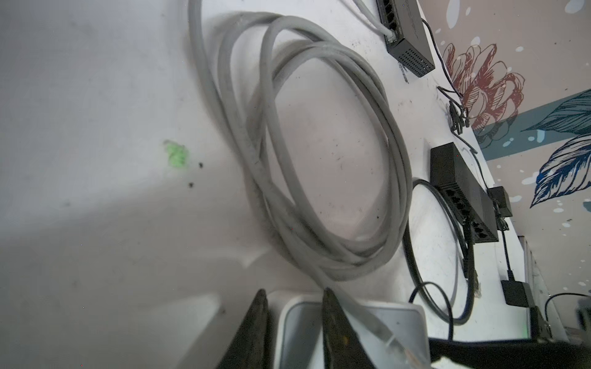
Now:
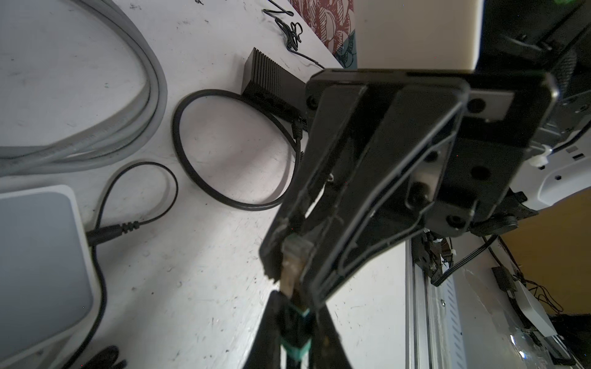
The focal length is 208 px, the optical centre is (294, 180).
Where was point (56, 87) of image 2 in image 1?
[353, 172]
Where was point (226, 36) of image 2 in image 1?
[420, 117]
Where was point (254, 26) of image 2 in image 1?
[432, 105]
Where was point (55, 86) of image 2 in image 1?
[352, 172]
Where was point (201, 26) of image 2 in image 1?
[409, 108]
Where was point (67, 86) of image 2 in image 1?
[357, 172]
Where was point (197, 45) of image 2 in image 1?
[407, 128]
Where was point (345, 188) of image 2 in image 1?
moved
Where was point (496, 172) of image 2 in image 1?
moved
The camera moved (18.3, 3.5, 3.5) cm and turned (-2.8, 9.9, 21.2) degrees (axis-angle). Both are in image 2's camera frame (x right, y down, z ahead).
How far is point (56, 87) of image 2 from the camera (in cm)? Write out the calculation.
Same point in image 1: (353, 172)
Lens distortion: small
With the camera's turn undone = (353, 172) rotated by (2.8, -9.9, -21.2) degrees = (308, 149)
Disparity in x = 308 - 56 = 252 px
Pixels from centre = 308 - 294 = 14 px
Depth = (focal length × move right - pixels from centre × move ahead) / disparity = (208 × 18.3 - 14 × 3.5) / 252 = (3806.4 - 49) / 252 = 3757.4 / 252 = 14.9 cm
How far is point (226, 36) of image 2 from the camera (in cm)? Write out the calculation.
Same point in image 1: (420, 117)
Lens distortion: small, but non-square pixels can throw off triangulation
Depth ≈ 29.2 cm
